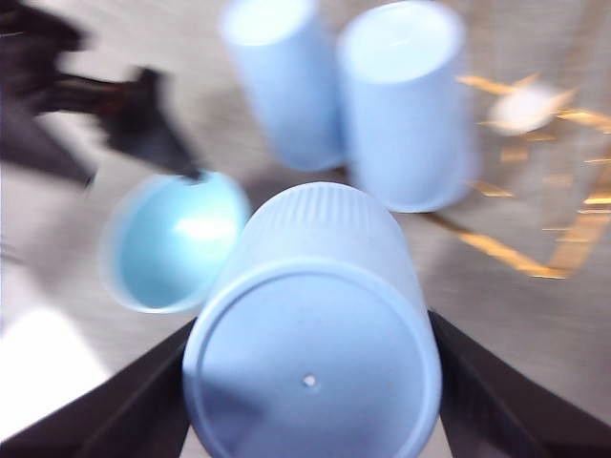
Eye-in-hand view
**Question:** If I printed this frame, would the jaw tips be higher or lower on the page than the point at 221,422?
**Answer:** higher

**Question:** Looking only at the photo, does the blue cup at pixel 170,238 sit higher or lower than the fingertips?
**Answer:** higher

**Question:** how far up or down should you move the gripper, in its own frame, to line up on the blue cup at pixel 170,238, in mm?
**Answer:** 73 mm down

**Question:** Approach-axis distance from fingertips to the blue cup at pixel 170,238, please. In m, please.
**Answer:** 0.245 m

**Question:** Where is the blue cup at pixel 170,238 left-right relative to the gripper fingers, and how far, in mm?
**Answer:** 125 mm to the left

